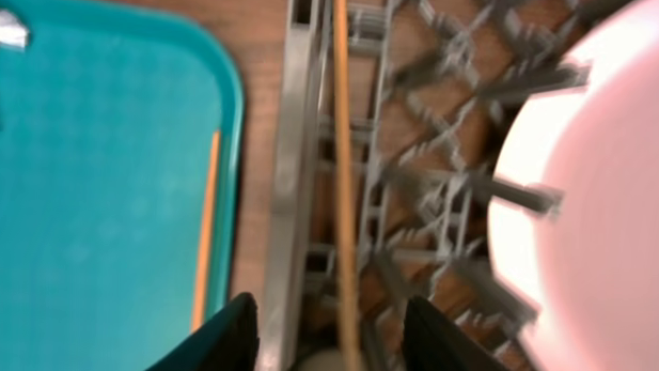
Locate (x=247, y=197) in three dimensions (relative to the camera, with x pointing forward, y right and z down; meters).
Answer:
(0.224, -0.053, 0.008)

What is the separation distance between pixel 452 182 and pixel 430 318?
0.15 meters

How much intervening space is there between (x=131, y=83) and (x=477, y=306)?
0.27 m

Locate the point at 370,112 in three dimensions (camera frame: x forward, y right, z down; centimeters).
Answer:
(21.2, 2.5, -4.4)

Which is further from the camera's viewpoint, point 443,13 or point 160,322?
point 160,322

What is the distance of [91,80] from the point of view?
20.7 centimetres

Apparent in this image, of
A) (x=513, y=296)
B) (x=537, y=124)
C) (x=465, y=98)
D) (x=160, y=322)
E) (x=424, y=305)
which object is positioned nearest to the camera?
(x=424, y=305)

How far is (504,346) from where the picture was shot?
23.9 cm

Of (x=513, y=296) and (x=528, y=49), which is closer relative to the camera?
(x=513, y=296)

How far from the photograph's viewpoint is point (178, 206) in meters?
0.22

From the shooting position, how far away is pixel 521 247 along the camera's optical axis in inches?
8.04

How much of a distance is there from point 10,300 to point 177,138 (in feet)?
0.52

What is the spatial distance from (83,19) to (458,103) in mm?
224

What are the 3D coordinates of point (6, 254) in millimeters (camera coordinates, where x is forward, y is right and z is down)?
(221, -208, 45)

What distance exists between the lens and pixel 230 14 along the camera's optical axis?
0.21 metres

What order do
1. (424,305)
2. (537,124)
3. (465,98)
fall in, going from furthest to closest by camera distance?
(465,98) → (537,124) → (424,305)

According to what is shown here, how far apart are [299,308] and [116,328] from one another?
128 mm

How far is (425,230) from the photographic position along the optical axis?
0.22 metres

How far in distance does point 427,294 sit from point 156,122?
0.20 m

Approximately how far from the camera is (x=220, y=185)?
21.8 cm

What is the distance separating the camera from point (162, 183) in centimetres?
21.9

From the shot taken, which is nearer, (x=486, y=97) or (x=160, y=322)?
(x=486, y=97)

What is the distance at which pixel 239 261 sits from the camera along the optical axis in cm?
23.1
